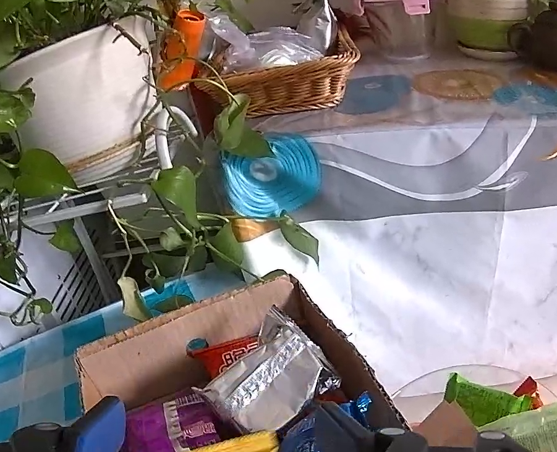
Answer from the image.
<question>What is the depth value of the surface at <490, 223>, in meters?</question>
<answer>About 0.486 m.</answer>
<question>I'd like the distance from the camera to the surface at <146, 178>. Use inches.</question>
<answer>About 16.5 in.</answer>
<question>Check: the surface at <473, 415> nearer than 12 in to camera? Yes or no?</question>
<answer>No.</answer>
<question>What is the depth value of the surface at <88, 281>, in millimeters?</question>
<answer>About 776 mm.</answer>
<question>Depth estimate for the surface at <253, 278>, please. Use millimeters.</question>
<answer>About 519 mm.</answer>
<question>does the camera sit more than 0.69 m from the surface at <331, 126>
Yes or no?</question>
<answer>No.</answer>
